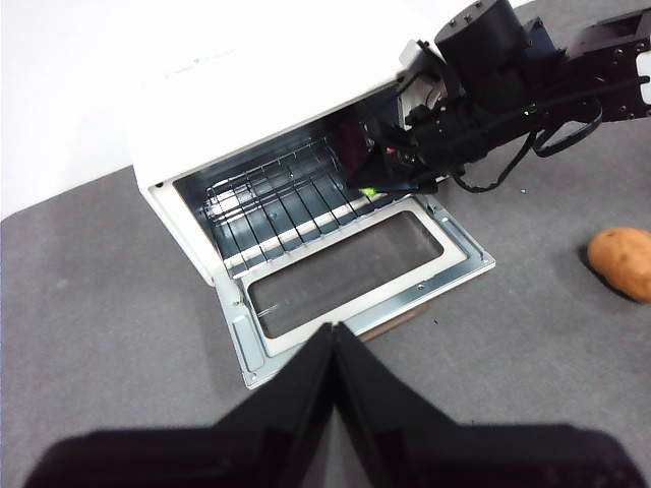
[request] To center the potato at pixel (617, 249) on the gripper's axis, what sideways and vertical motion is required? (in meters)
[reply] right: 0.285, then down: 0.098
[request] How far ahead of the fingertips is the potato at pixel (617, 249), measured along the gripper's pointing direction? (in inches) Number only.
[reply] 13.1
